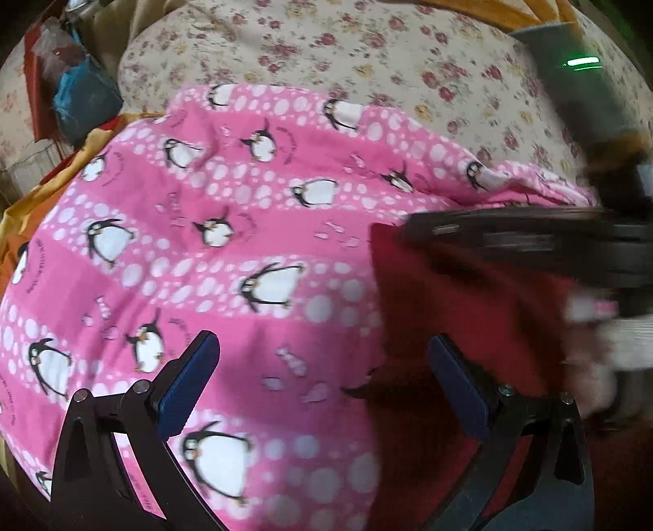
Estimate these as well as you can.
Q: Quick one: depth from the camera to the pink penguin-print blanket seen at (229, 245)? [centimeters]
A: 24.1 cm.
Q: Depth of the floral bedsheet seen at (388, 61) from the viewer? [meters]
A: 0.258 m.
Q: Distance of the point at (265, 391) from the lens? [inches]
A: 5.5 in.
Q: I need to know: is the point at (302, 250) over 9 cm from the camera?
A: Yes.
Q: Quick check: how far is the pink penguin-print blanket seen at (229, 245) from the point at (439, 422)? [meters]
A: 0.234 m.
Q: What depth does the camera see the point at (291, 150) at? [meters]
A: 0.297 m.
